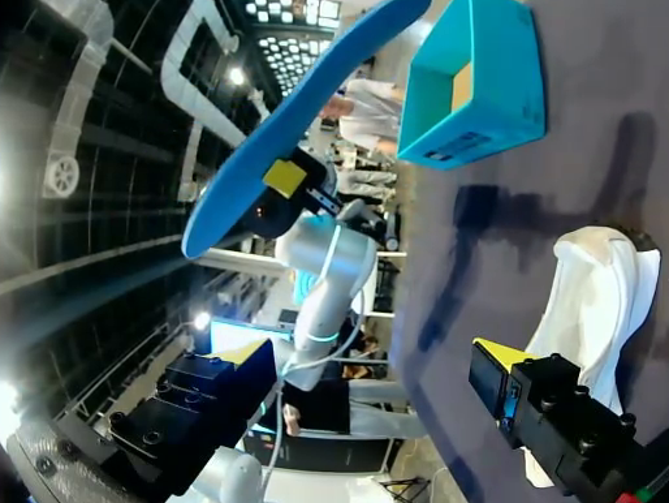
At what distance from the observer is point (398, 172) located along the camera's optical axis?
3851 mm

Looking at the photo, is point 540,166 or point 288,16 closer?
point 540,166

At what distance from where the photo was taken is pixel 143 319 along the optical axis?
4.369m

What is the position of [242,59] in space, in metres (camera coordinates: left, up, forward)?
(2.653, 5.006, 5.706)

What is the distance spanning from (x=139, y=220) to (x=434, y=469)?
18.619 feet

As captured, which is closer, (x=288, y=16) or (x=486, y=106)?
(x=486, y=106)

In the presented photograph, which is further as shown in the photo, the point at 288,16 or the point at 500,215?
the point at 288,16

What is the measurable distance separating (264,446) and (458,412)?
2732mm

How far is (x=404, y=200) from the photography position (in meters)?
3.485

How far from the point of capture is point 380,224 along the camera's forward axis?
3.584 meters

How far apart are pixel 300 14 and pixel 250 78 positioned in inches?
91.39

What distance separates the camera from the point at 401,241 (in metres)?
3.464

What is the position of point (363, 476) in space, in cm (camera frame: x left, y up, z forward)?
(-22.8, -269.1, 245.8)

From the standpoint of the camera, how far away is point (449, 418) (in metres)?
0.462

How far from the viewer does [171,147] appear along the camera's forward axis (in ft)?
15.188

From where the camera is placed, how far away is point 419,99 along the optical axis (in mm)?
613

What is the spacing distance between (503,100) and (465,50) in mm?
344

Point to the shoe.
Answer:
(596, 301)
